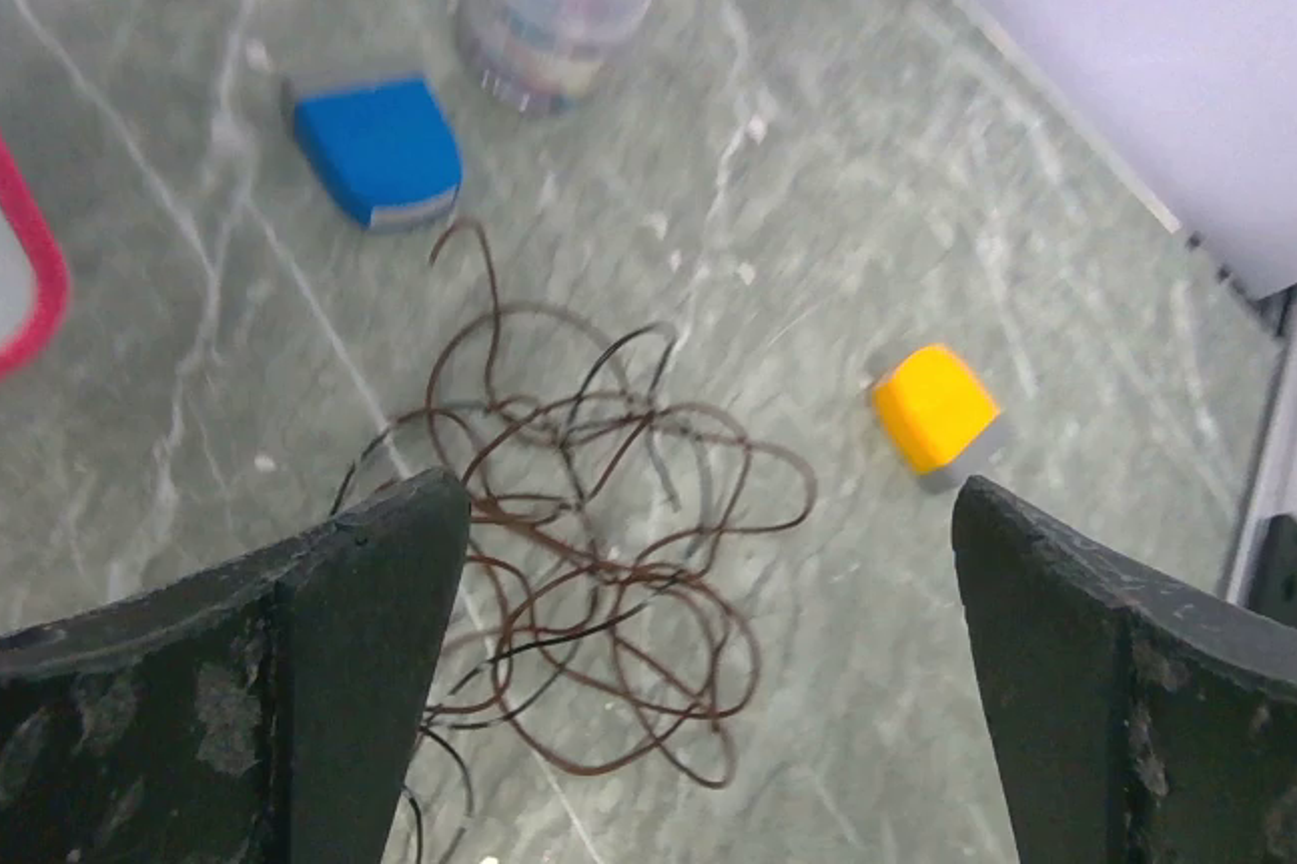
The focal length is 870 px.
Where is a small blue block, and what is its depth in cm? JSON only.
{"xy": [373, 137], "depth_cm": 27.4}
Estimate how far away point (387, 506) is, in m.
0.12
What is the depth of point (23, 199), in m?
0.18
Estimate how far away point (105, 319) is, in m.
0.24
